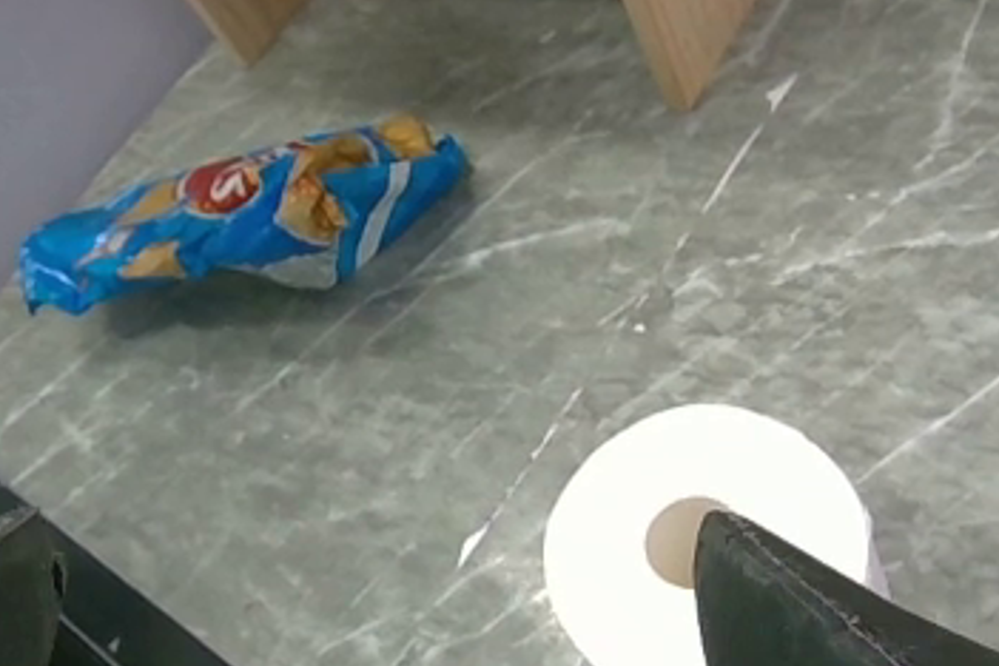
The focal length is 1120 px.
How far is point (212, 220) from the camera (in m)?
0.637
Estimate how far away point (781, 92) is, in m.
0.610
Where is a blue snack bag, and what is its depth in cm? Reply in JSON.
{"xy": [246, 209], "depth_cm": 62.3}
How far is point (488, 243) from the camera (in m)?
0.652
